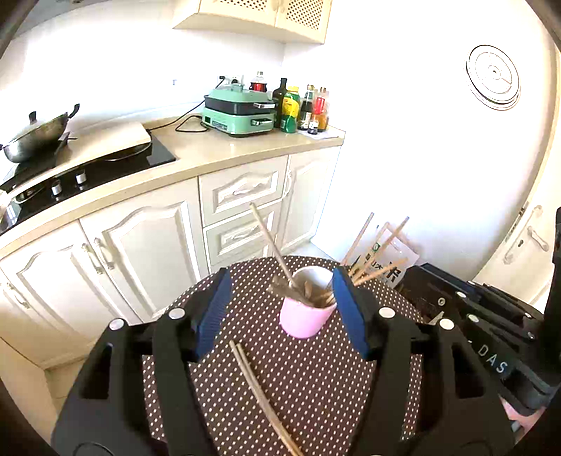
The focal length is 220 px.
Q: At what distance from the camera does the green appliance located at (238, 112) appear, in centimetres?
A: 77.0 centimetres
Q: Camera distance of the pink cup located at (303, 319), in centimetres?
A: 29.1 centimetres
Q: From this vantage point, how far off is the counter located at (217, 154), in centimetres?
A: 68.7 centimetres
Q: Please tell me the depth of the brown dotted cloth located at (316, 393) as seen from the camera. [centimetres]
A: 25.0 centimetres
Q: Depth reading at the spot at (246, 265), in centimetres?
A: 45.0 centimetres
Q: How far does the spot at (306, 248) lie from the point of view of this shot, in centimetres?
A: 148.9 centimetres
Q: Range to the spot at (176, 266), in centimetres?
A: 75.8 centimetres
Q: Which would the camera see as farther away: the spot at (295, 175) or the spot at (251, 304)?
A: the spot at (295, 175)
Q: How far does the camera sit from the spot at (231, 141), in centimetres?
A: 80.8 centimetres
